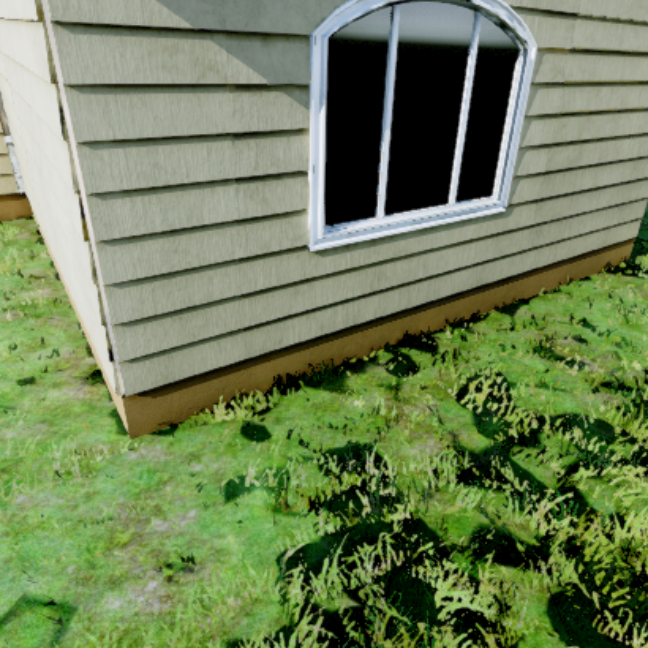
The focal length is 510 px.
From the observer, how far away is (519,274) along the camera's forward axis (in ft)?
16.2

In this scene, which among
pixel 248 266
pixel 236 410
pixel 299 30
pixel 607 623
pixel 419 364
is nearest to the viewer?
pixel 607 623

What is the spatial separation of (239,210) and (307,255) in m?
0.61

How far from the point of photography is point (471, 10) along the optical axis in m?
3.31

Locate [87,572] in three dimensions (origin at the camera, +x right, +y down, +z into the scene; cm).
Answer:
(-113, 120, 258)

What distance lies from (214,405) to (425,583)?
175 centimetres

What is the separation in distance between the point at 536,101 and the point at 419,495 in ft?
10.7

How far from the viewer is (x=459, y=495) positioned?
2.95m

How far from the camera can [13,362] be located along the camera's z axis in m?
4.08

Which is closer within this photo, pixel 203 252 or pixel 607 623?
pixel 607 623

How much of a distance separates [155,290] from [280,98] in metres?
1.31

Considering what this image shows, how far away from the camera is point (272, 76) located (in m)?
2.75

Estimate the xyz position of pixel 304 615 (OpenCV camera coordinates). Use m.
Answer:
(-0.08, 1.33, 2.40)

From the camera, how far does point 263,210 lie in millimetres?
3096

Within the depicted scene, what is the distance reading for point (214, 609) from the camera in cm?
236

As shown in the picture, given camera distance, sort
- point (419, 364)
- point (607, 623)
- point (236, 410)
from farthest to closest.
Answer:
1. point (419, 364)
2. point (236, 410)
3. point (607, 623)

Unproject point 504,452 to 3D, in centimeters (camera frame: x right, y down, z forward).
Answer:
(119, 83, 329)

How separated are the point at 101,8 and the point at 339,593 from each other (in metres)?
2.88

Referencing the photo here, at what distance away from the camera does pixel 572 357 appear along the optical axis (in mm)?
4256

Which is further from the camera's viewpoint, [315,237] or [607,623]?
[315,237]

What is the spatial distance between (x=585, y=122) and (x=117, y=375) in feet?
14.5

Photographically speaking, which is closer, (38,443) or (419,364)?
(38,443)

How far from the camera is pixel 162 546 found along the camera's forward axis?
8.88ft
